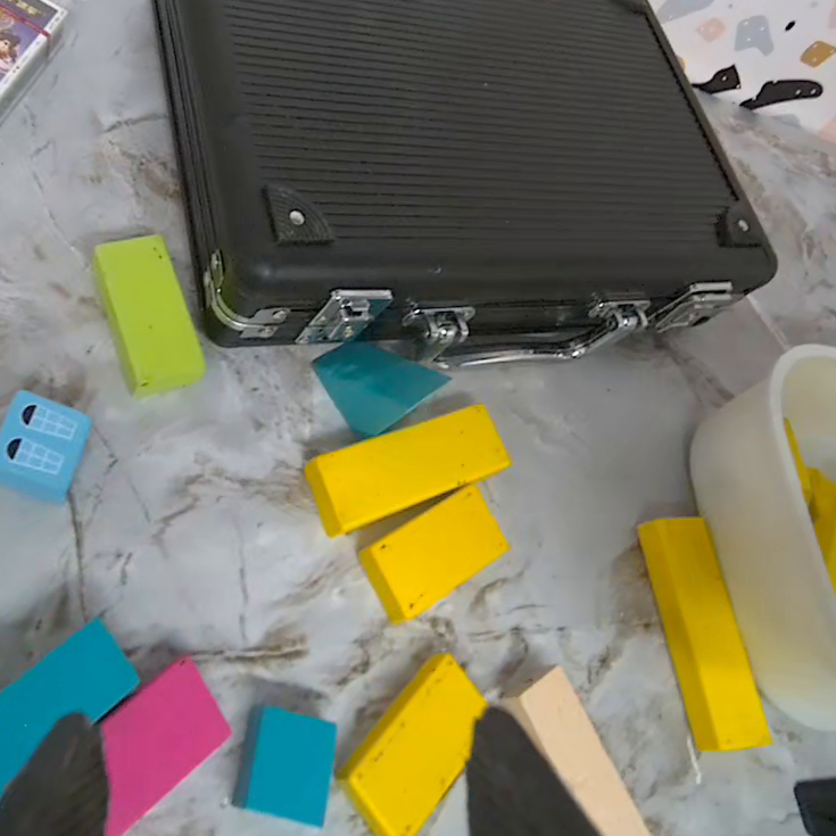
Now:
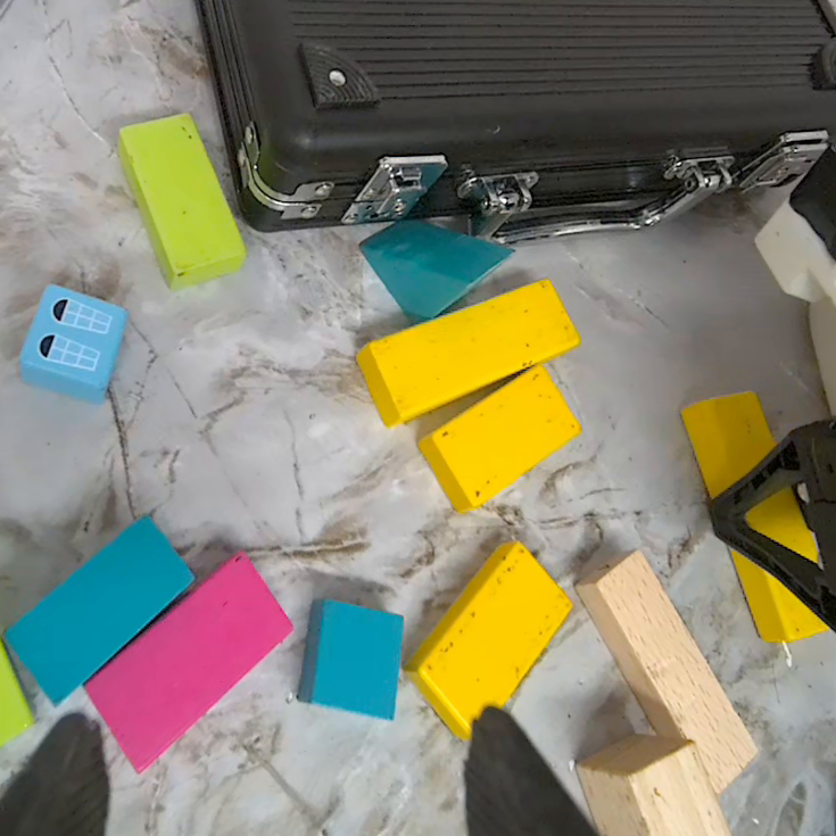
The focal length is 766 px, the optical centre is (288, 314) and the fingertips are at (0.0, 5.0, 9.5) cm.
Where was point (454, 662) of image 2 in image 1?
[383, 771]
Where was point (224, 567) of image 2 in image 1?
[169, 669]
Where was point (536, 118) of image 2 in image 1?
[472, 262]
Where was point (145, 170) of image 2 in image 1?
[116, 285]
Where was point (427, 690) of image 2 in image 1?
[356, 799]
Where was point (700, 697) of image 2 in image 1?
[614, 811]
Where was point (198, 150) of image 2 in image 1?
[166, 269]
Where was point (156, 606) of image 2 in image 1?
[102, 707]
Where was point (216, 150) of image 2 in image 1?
[183, 269]
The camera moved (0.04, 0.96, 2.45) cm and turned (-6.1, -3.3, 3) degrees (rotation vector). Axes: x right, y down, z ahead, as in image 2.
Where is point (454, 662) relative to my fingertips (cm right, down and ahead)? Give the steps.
Same point in image 1: (383, 771)
Lens distortion: small, but non-square pixels can throw off triangulation
Depth by eye ≈ 25.3 cm
Right of the camera ≈ 5.5 cm
Down from the camera ≈ 10.8 cm
Offset = (right, down, depth) - fingertips = (5.5, 10.8, 25.3) - (0.0, 5.0, 9.5) = (5.5, 5.8, 15.8) cm
If I closed now, would that point be between the fingertips? no
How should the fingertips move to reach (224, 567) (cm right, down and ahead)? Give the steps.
Same point in image 1: (169, 669)
Lens distortion: small, but non-square pixels can throw off triangulation
Depth by eye ≈ 24.4 cm
Right of the camera ≈ -2.0 cm
Down from the camera ≈ 7.5 cm
Offset = (right, down, depth) - fingertips = (-2.0, 7.5, 24.4) - (0.0, 5.0, 9.5) = (-2.0, 2.5, 14.9) cm
If I closed now, would that point be between the fingertips? no
